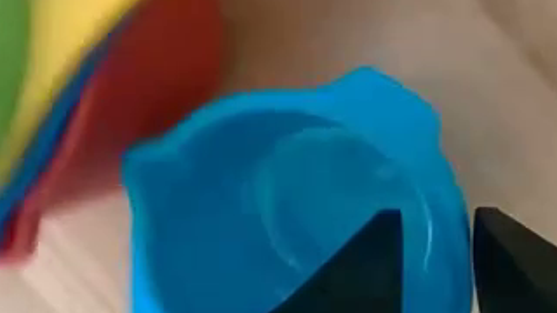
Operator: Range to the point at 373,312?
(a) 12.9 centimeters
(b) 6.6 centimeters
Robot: b
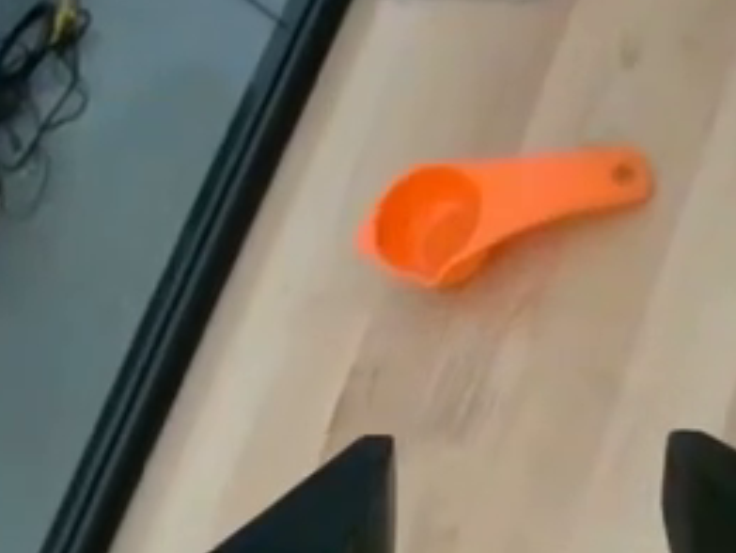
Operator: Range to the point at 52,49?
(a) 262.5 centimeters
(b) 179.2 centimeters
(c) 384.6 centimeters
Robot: a
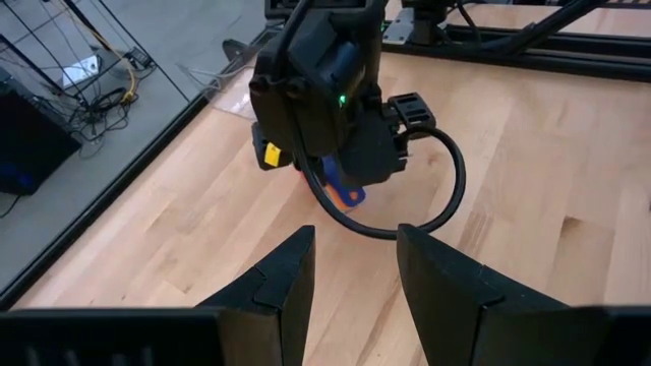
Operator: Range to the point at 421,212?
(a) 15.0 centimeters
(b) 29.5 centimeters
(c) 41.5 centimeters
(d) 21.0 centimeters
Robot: c
